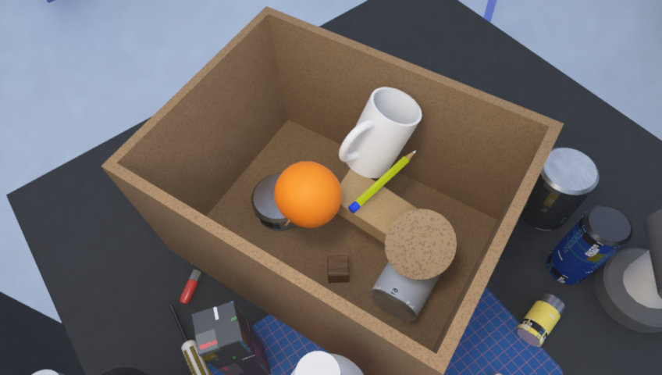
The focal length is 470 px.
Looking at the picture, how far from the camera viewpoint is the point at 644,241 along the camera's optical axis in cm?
66.9

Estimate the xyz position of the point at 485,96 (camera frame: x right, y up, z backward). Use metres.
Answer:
(0.174, 0.103, -0.532)

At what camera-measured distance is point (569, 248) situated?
584 mm

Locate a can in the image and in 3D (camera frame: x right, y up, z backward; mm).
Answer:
(560, 188), at (290, -1, -596)

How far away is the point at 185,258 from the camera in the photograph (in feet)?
2.225

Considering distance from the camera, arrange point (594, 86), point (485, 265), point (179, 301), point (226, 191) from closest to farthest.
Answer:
point (485, 265)
point (179, 301)
point (226, 191)
point (594, 86)

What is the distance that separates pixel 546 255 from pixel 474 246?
3.96 inches

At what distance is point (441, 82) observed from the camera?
0.546 m

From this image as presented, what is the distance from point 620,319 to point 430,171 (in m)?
0.309

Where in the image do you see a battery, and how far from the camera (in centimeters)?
[541, 319], 58.3 centimeters

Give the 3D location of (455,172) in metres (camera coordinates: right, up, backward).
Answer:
(0.174, 0.021, -0.659)

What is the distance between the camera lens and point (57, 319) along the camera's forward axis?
1.298 meters

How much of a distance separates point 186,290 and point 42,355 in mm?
487

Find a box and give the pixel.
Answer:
(229,341)

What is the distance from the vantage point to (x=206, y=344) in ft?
1.448

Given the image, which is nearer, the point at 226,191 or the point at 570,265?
the point at 570,265

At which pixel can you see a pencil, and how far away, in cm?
[380, 183], 58.7 cm

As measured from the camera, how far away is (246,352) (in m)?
0.482

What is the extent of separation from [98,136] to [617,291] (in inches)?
62.58

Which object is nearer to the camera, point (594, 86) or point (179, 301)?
point (179, 301)

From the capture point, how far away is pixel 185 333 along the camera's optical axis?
617 millimetres
